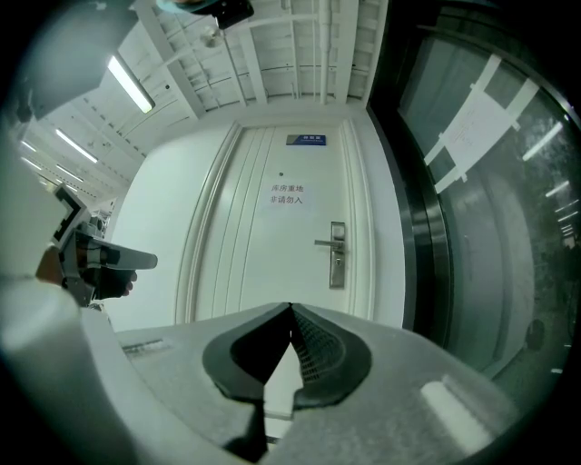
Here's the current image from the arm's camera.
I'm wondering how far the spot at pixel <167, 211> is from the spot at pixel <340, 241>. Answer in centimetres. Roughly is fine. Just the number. 118
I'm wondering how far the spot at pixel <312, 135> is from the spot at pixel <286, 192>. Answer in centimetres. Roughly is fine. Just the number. 54
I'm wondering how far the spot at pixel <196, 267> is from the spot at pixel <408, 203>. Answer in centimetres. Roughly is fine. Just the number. 121
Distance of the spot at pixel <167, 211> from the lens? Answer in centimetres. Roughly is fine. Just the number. 80
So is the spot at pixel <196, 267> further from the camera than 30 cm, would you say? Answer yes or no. Yes.
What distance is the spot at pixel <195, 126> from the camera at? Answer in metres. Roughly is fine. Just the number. 1.15
